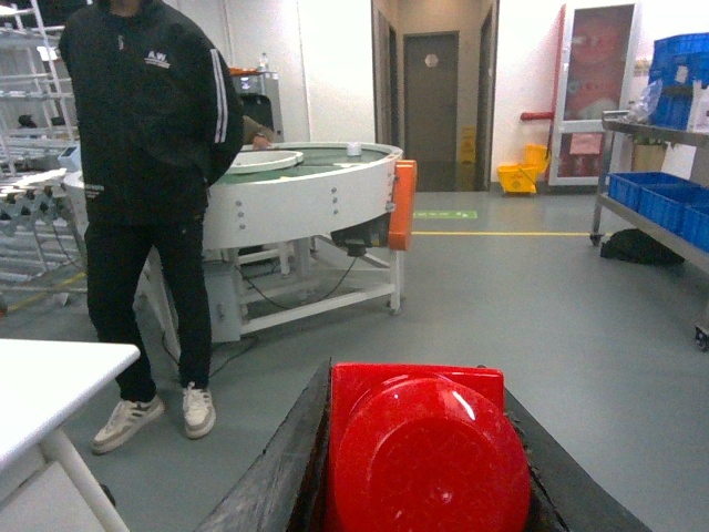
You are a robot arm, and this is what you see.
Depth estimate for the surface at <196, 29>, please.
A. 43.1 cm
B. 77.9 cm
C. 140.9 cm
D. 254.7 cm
C
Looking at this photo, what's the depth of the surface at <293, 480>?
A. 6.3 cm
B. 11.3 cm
A
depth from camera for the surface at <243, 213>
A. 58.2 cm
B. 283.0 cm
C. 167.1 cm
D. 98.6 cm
C
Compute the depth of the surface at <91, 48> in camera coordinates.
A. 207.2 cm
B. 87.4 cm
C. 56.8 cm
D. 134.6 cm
D
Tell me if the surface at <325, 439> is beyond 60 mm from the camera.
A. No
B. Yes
B
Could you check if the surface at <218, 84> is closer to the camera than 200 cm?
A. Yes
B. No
A
